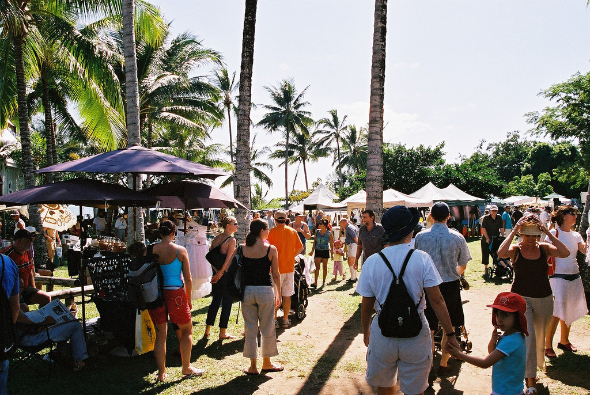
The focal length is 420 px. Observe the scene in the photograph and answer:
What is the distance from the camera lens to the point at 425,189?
78.9 ft

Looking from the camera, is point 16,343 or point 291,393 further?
point 291,393

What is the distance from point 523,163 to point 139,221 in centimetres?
6850

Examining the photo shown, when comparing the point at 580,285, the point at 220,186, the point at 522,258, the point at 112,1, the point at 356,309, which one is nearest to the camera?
the point at 522,258

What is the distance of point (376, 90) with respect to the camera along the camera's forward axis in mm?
8641

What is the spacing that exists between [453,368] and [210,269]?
5.57m

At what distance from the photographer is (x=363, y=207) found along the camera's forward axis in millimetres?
20297

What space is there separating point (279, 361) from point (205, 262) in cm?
394

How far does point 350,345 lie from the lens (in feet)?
20.7

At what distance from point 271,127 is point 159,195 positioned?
36.0 metres

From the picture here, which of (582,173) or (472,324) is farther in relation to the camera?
(582,173)

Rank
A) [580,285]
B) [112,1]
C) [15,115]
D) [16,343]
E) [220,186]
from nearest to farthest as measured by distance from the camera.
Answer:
[16,343], [580,285], [112,1], [15,115], [220,186]

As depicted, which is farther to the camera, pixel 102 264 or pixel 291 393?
pixel 102 264

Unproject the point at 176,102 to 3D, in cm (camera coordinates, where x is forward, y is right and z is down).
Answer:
(2522, -719, -579)

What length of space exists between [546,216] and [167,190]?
14.8m

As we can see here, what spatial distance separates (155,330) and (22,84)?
11.9 meters

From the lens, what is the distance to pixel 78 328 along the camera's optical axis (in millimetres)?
5258

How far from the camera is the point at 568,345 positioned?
5.59m

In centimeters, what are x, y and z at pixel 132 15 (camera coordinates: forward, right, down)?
(973, -381, -427)

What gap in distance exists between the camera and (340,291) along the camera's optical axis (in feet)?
33.9

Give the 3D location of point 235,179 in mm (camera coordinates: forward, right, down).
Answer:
(9703, -1393, -410)

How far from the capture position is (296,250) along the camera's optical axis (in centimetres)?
752

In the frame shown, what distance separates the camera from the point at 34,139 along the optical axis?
30.1m
